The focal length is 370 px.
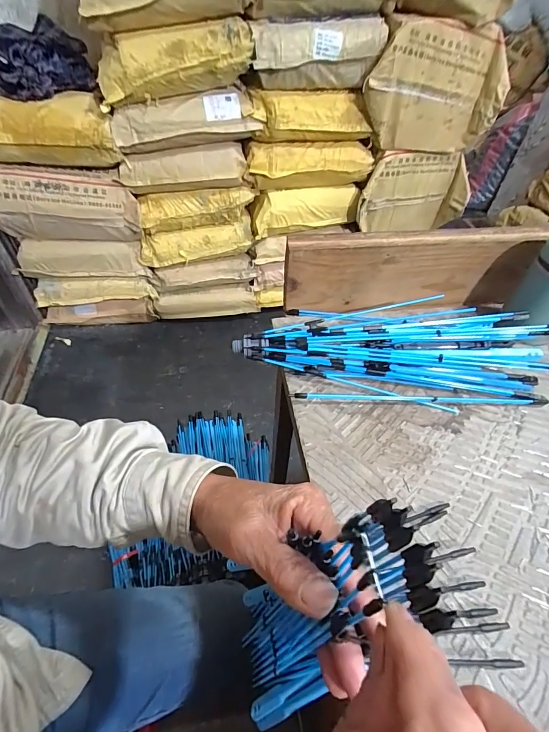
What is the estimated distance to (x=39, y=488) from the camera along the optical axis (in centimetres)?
25.2

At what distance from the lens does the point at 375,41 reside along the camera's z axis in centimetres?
99.6

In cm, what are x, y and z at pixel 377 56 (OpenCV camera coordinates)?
(28.3, -85.2, 100.8)

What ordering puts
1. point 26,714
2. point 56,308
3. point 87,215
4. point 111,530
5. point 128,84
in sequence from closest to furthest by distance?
1. point 111,530
2. point 26,714
3. point 128,84
4. point 87,215
5. point 56,308

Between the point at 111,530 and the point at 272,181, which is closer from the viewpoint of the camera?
the point at 111,530

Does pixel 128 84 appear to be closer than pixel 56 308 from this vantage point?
Yes

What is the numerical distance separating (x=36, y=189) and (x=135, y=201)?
27.9 cm

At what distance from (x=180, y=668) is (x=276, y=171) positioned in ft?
4.07

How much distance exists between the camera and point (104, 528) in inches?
10.05

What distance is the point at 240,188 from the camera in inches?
48.04

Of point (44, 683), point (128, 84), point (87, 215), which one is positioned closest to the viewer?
point (44, 683)

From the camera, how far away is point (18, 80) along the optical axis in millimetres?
940

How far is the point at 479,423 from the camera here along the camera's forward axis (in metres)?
0.36

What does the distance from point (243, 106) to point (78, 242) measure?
0.69 m

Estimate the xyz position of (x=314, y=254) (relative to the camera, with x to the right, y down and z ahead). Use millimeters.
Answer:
(42, -118, 386)

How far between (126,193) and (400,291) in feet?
3.42

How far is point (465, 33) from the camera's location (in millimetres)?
999

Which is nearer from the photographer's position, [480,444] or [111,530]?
[111,530]

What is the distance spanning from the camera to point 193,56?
0.94 metres

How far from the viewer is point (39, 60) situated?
0.94 meters

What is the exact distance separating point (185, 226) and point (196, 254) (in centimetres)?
10.0

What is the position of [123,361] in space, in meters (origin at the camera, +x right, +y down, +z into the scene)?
(-0.574, -0.017, 1.382)

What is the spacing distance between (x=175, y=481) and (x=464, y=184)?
4.827 ft
